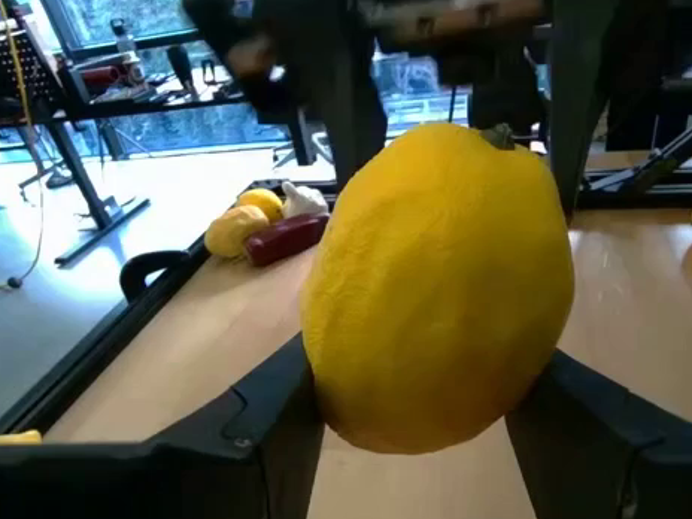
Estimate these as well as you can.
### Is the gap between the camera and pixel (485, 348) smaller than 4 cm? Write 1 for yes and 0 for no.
0

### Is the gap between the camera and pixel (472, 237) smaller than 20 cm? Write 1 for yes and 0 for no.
1

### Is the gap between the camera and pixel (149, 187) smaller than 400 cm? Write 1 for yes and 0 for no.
1

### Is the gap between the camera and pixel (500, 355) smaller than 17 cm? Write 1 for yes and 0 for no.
1

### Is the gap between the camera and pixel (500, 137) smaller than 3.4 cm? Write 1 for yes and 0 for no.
0

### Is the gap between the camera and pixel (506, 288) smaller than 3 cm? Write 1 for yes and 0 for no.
0

